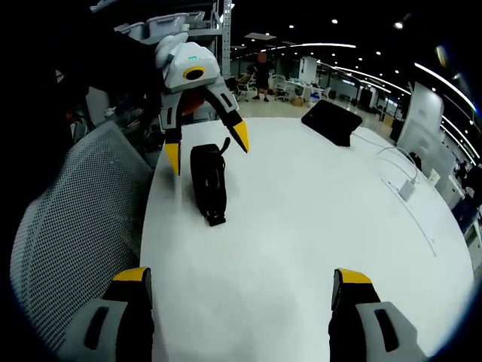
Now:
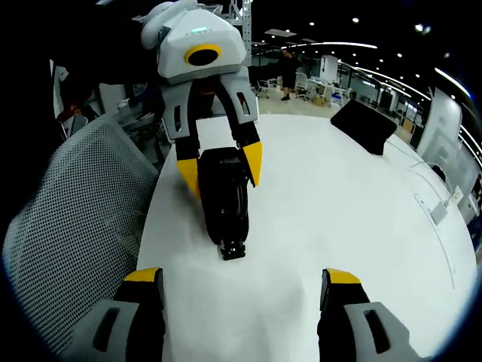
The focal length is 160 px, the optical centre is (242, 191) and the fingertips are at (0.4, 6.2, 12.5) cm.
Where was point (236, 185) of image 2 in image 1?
[215, 168]
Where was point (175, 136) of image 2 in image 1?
[166, 127]
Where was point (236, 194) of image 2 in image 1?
[217, 173]
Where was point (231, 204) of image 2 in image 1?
[212, 178]
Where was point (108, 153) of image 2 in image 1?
[112, 154]
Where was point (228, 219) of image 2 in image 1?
[212, 194]
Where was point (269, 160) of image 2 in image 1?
[245, 155]
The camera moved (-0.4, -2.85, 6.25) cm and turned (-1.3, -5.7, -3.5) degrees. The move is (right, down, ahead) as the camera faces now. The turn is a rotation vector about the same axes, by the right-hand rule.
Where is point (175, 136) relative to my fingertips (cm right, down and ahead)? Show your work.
In image 1: (166, 127)
Lens distortion: too large to triangulate
Estimated depth ~ 14.2 cm
Right of the camera ~ -6.7 cm
Down from the camera ~ -5.5 cm
Offset = (right, down, depth) - fingertips = (-6.7, -5.5, 14.2) - (0.4, 6.2, 12.5) = (-7.1, -11.7, 1.7) cm
Between the fingers? no
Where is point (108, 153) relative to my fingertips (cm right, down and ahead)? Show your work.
In image 1: (112, 154)
Lens distortion: too large to triangulate
Estimated depth ~ 18.0 cm
Right of the camera ~ -21.2 cm
Down from the camera ~ -5.9 cm
Offset = (right, down, depth) - fingertips = (-21.2, -5.9, 18.0) - (0.4, 6.2, 12.5) = (-21.6, -12.1, 5.5) cm
Between the fingers? no
